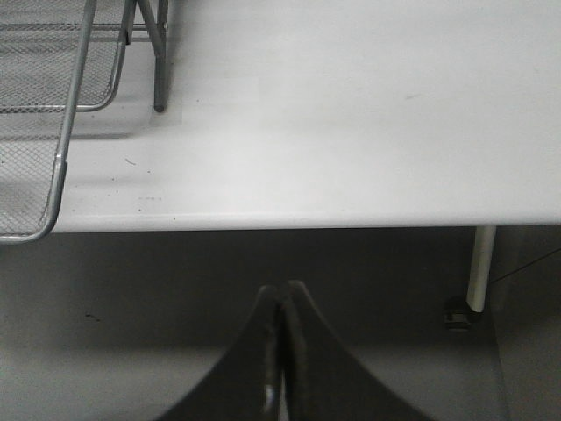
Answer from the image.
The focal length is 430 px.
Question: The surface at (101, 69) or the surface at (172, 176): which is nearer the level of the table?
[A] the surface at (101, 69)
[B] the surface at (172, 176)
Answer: [B] the surface at (172, 176)

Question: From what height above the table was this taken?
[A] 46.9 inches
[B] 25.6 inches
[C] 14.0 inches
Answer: [C] 14.0 inches

